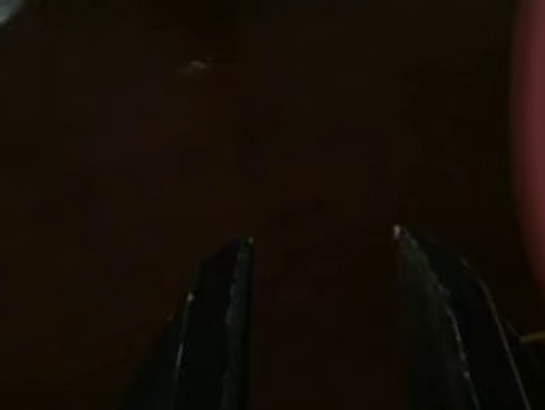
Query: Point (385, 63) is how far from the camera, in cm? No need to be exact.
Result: Approx. 35 centimetres
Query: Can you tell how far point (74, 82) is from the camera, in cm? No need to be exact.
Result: Approx. 37 centimetres
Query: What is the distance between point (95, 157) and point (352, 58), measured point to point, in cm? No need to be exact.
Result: Approx. 15 centimetres
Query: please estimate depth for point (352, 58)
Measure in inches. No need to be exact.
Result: Approx. 14 inches
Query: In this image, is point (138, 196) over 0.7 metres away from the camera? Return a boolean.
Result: False
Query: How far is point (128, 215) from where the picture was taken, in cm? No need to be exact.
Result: Approx. 29 centimetres
